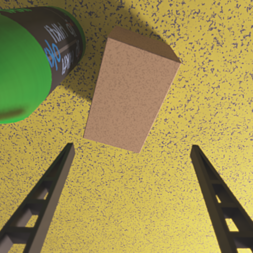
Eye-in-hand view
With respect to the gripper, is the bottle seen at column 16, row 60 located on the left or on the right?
left
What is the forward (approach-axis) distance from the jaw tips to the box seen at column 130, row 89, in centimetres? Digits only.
7
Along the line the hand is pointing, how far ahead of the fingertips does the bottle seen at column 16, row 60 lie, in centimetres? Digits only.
1
